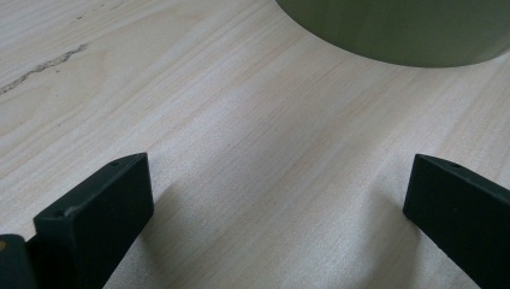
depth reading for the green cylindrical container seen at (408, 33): 11 centimetres
